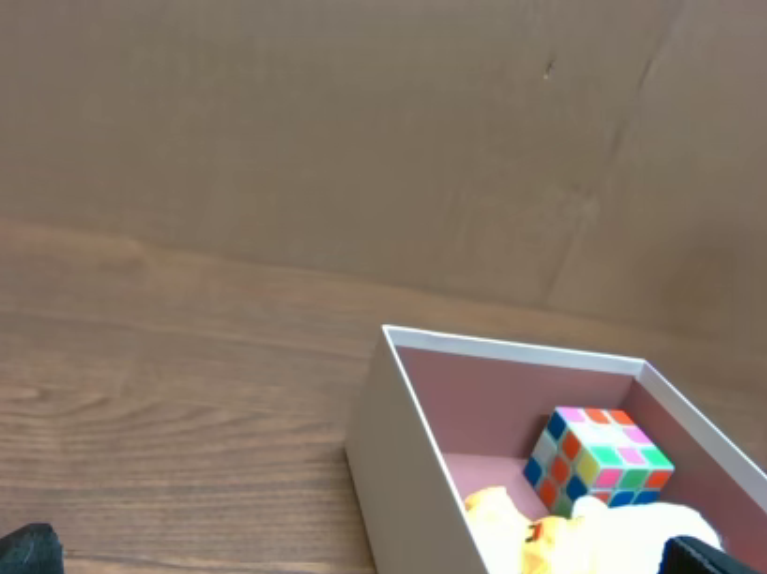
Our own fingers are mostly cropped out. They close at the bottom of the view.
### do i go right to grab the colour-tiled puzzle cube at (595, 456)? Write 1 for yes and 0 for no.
1

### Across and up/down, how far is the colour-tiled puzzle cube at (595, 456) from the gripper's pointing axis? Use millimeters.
right: 132, down: 140

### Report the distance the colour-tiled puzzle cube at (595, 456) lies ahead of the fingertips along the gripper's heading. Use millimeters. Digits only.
210

